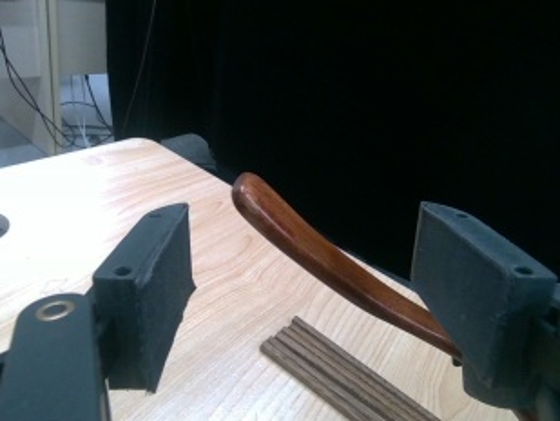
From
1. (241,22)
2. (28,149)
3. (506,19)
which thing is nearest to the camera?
(506,19)

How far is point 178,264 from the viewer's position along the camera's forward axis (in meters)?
0.093

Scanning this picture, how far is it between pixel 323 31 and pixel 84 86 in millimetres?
1120

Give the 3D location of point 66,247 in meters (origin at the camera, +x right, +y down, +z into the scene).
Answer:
(-0.184, 0.032, 0.329)

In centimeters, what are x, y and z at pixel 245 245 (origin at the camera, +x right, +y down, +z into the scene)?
(-3.5, 3.5, 39.2)

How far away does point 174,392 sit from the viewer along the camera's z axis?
248mm

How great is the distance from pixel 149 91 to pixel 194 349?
1210 millimetres

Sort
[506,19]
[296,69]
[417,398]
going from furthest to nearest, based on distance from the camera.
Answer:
1. [296,69]
2. [506,19]
3. [417,398]

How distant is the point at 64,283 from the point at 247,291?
0.478 ft

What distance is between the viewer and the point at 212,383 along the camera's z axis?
0.261 m

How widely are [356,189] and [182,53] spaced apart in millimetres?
753

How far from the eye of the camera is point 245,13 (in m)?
1.271

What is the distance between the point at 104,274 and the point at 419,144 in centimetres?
107.0

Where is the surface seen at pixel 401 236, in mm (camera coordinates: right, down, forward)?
(350, 76, 1157)

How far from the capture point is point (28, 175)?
401 mm

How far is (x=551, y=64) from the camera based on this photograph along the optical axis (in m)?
0.834

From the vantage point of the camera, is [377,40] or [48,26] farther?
[48,26]

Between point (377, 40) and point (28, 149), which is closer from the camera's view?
point (377, 40)

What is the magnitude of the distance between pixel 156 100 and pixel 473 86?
0.985m

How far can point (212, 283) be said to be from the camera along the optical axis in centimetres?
33.8

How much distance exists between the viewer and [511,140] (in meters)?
0.918

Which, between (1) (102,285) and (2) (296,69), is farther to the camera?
(2) (296,69)

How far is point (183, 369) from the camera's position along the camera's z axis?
0.263 meters
